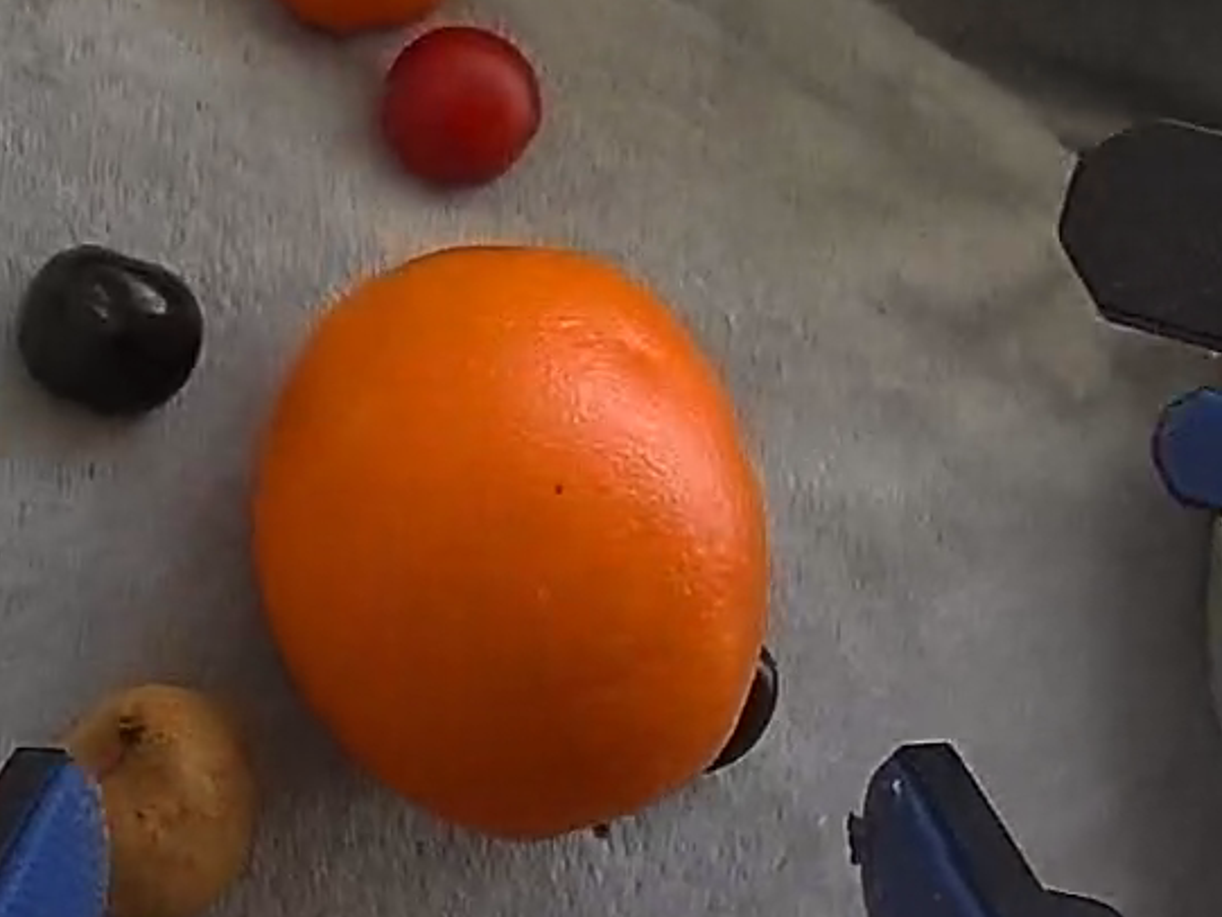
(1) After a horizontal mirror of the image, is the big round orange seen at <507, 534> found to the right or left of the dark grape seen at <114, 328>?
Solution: left
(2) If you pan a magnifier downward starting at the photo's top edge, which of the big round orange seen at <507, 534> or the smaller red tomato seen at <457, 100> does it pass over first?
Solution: the smaller red tomato
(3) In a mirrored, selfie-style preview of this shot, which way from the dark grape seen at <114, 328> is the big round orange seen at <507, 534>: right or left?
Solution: left
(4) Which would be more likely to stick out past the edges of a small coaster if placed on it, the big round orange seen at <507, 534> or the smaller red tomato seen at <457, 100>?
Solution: the big round orange
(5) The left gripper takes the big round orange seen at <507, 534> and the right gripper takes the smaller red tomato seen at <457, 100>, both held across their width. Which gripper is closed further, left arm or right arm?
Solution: right arm
